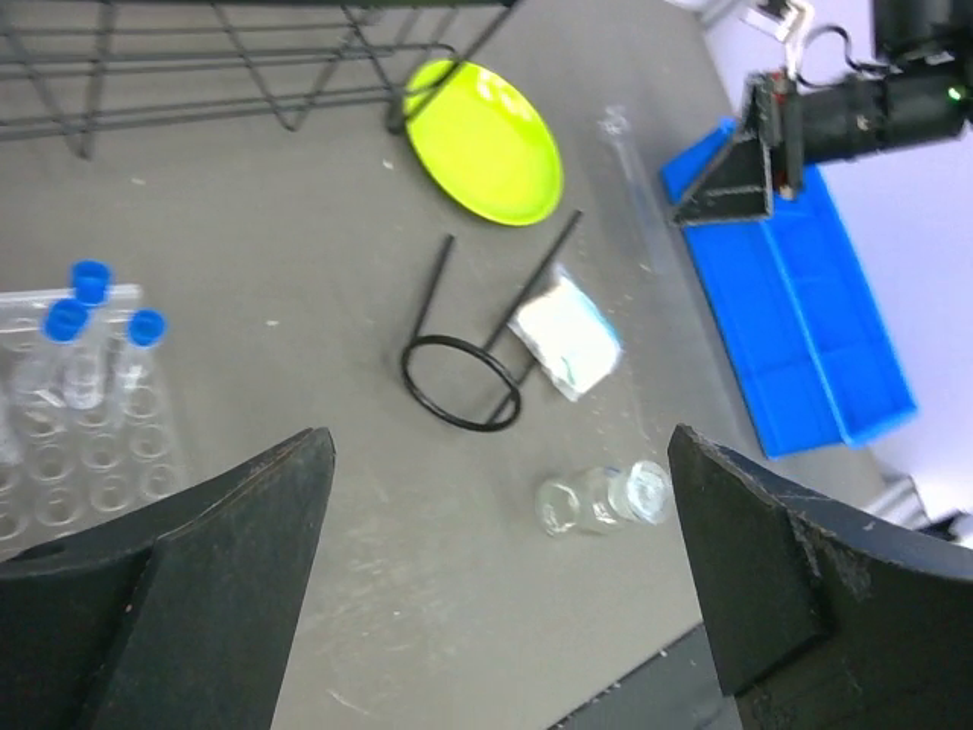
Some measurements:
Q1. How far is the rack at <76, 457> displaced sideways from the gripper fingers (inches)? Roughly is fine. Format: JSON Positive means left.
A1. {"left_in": 7}

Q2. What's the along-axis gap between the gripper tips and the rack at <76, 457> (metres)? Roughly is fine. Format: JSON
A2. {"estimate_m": 0.05}

